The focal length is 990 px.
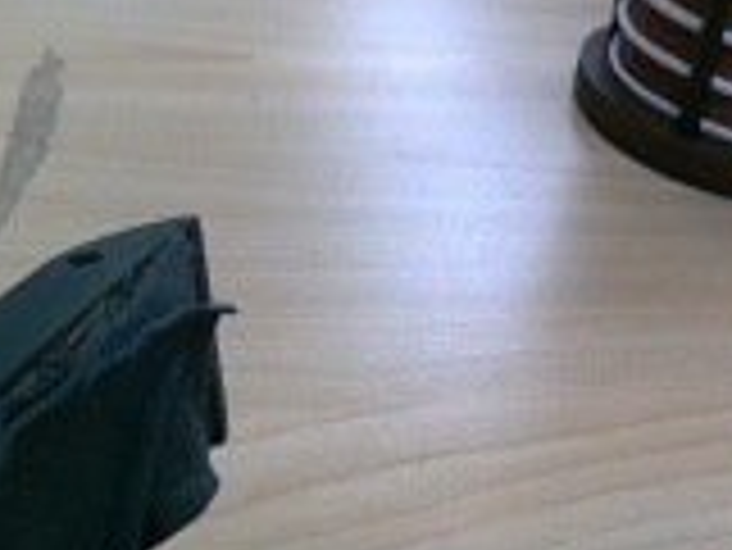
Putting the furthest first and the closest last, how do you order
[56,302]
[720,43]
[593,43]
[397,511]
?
[593,43] → [720,43] → [397,511] → [56,302]

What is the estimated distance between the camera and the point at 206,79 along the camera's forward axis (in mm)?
298

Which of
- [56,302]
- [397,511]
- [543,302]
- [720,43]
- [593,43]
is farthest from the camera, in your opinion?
[593,43]

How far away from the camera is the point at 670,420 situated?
7.80 inches

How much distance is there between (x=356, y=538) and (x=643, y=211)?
0.13 meters

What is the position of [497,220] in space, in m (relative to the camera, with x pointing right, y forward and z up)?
(0.034, 0.253, 0.014)

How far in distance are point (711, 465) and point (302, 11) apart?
219 millimetres

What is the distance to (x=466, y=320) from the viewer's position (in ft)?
0.72

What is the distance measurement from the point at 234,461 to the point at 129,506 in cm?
10.7

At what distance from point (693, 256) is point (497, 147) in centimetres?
6.7

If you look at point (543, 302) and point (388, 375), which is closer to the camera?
point (388, 375)

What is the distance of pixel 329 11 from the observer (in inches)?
13.61

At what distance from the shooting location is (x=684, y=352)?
21.6 centimetres

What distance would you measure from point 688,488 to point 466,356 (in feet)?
0.18

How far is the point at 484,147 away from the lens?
0.28 m

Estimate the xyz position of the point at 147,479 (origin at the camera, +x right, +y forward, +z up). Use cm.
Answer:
(-1.6, 8.1, -1.5)

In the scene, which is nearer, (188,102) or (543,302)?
(543,302)

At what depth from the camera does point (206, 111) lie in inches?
11.12

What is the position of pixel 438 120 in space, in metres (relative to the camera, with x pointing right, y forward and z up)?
(0.022, 0.293, 0.046)

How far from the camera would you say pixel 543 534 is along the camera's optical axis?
0.17m

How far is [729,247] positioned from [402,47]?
0.440ft

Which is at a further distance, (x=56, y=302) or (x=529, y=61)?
(x=529, y=61)

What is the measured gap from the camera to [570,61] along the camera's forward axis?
1.106ft
